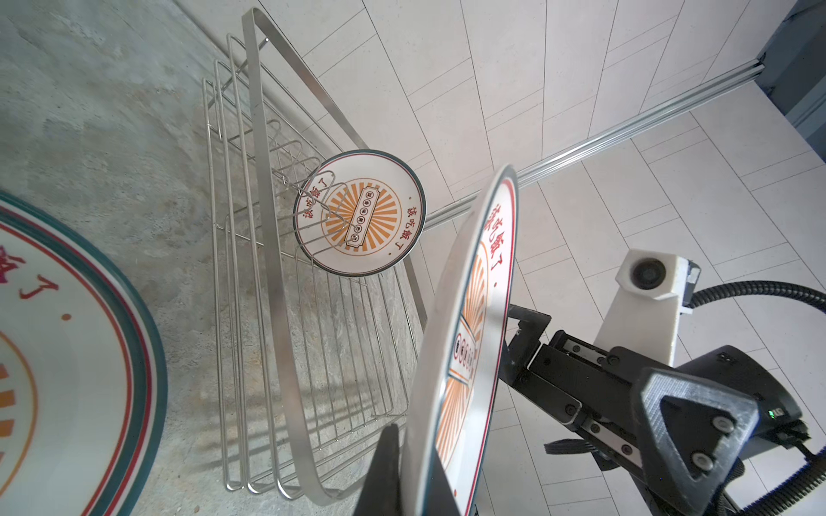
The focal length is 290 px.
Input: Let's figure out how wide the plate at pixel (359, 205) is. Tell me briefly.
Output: Around 17.5 centimeters across.
